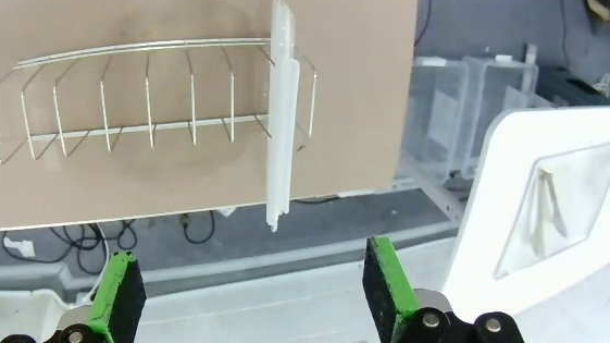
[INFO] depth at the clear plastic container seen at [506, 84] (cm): 158.7
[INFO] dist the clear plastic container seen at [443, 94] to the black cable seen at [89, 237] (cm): 157.8
